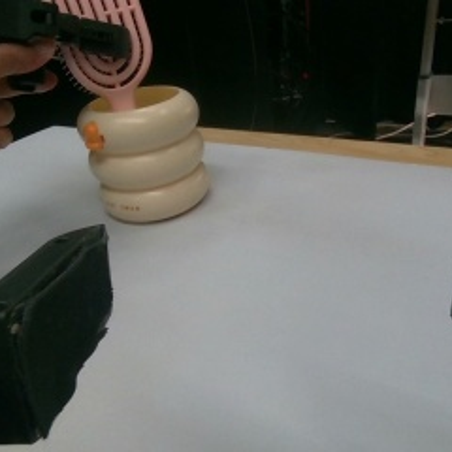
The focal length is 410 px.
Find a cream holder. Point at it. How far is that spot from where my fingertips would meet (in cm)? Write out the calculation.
Where the fingertips would meet: at (272, 249), depth ≈ 11.2 cm
Cream holder: at (145, 144), depth ≈ 32.0 cm
Forward = object depth − fingertip depth = 32.0 − 11.2 = 20.8 cm
Right of the fingertips ≈ -8.3 cm
Down from the fingertips ≈ -7.0 cm
Straight-line distance = √(forward² + right² + down²) = √(20.8² + (-8.3)² + (-7.0)²) = 23.5 cm
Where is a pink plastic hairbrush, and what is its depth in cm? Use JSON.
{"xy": [110, 76], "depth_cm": 32.0}
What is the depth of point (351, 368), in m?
0.211
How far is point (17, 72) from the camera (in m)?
0.273
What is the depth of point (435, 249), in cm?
28.4
